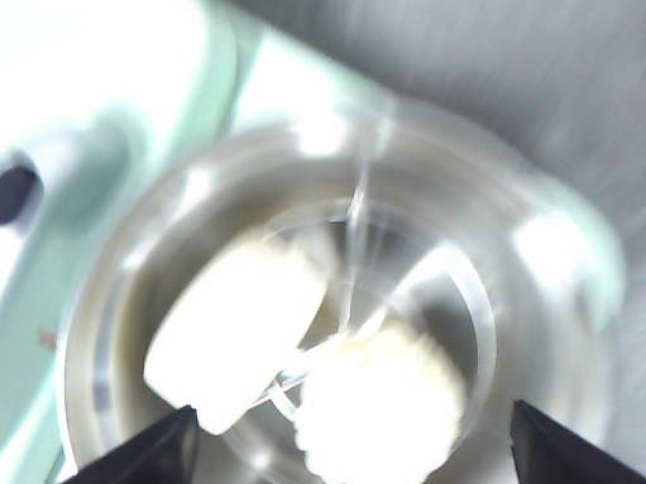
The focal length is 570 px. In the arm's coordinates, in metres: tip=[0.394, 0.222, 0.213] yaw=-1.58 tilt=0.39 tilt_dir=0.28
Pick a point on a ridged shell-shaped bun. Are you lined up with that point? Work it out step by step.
Ridged shell-shaped bun: pixel (379, 411)
Going straight down, the gripper lands at: (376, 379)
Offset right in the picture ≈ 0.001 m
Offset up in the picture ≈ -0.009 m
Picture right, in the arm's axes = (cos(yaw), sin(yaw)) = (cos(-1.58), sin(-1.58)) = (-0.009, -1.000)
Picture up, in the arm's axes = (-sin(yaw), cos(yaw)) = (1.000, -0.009)
Move = offset right · picture right + offset up · picture up = 0.001 · (-0.009, -1.000) + (-0.009) · (1.000, -0.009) = (-0.009, -0.001) m
Goal = tip + move = (0.394, 0.222) + (-0.009, -0.001) = (0.385, 0.221) m
Length of the move = √((-0.009)² + (-0.001)²) = 0.009 m
Lined up (within 0.02 m)? 0.009 < 0.02, so yes
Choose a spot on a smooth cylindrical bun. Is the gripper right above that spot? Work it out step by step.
Smooth cylindrical bun: pixel (237, 327)
Going straight down, the gripper lands at: (376, 379)
Offset right in the picture ≈ -0.041 m
Offset up in the picture ≈ 0.017 m
Picture right, in the arm's axes = (cos(yaw), sin(yaw)) = (cos(-1.58), sin(-1.58)) = (-0.009, -1.000)
Picture up, in the arm's axes = (-sin(yaw), cos(yaw)) = (1.000, -0.009)
Move = offset right · picture right + offset up · picture up = -0.041 · (-0.009, -1.000) + 0.017 · (1.000, -0.009) = (0.017, 0.041) m
Goal = tip + move = (0.394, 0.222) + (0.017, 0.041) = (0.411, 0.263) m
Length of the move = √(0.017² + 0.041²) = 0.044 m
Lined up (within 0.02 m)? 0.044 ≥ 0.02, so no
